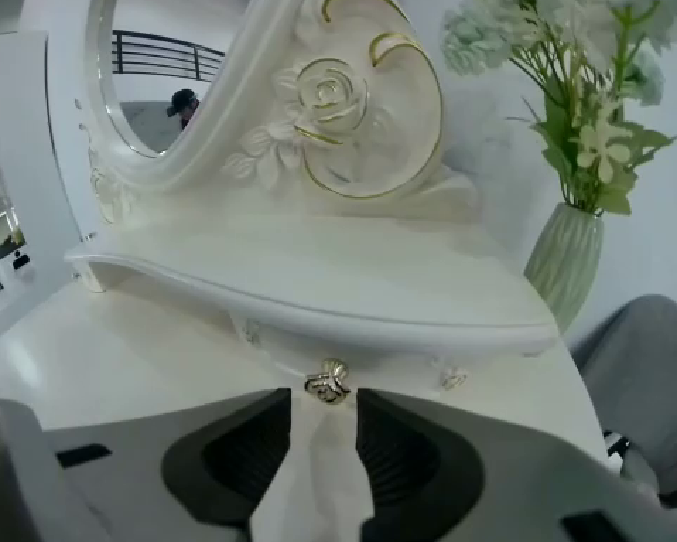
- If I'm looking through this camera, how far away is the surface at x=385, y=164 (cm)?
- 16 centimetres.
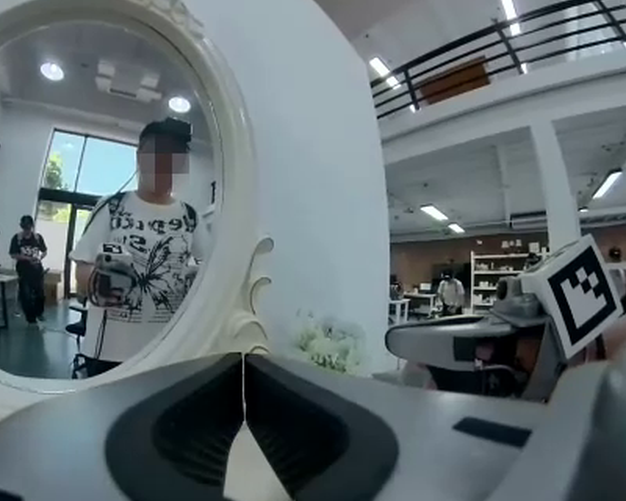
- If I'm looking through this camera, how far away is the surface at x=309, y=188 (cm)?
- 51 centimetres.
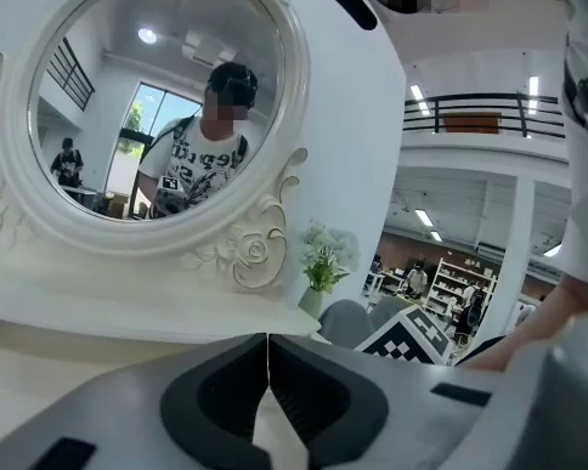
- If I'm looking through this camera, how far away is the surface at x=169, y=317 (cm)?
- 20 centimetres.
